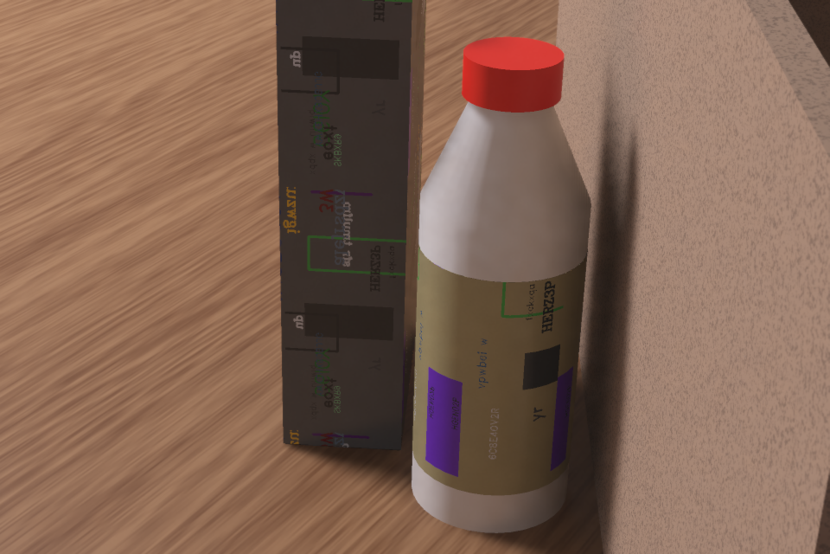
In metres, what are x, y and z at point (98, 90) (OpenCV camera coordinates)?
(-0.177, -0.104, 0.856)

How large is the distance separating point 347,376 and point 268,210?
0.676 ft

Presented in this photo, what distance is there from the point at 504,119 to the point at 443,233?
0.129 ft

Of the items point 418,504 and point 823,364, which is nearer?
point 823,364

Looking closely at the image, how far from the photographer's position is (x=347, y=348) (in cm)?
52.5

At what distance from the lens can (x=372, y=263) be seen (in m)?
0.510

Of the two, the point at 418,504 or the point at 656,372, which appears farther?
the point at 418,504

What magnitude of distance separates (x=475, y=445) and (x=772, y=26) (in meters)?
0.239

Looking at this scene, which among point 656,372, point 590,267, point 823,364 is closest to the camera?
point 823,364

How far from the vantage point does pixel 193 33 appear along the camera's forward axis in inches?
37.33

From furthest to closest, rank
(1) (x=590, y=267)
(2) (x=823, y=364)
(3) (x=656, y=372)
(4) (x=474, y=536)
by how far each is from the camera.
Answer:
1. (1) (x=590, y=267)
2. (4) (x=474, y=536)
3. (3) (x=656, y=372)
4. (2) (x=823, y=364)

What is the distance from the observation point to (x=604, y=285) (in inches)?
20.52

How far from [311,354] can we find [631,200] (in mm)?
133

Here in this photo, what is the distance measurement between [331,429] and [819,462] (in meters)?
0.333

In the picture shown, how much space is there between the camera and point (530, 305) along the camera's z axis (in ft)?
1.524

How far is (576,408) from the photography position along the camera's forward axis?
57.2 cm

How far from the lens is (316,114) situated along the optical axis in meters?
0.487

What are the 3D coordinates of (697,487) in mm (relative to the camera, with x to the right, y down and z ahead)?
(59, 44, 322)

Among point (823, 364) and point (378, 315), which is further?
point (378, 315)

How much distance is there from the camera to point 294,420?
0.540 meters

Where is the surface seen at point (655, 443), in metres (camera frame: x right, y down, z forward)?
(0.061, 0.042, 0.385)

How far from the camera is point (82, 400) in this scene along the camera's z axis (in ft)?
1.864

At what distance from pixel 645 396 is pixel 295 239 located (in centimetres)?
14.9
